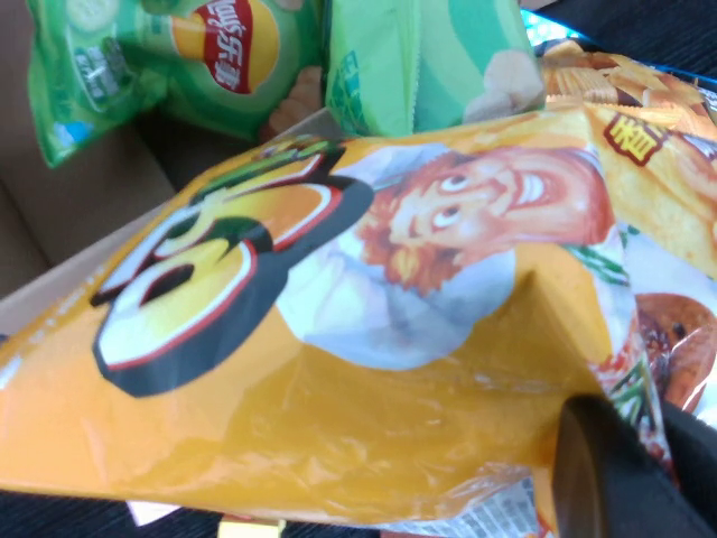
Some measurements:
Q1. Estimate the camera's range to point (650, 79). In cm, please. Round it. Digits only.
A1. 46

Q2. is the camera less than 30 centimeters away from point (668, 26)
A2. No.

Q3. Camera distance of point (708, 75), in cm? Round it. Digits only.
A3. 51

